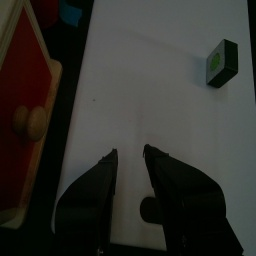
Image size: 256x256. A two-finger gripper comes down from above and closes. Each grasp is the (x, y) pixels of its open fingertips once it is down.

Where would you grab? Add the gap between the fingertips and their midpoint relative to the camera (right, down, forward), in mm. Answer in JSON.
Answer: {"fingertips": [[211, 41], [214, 97]], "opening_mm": 70, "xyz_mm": [125, -69, 224]}

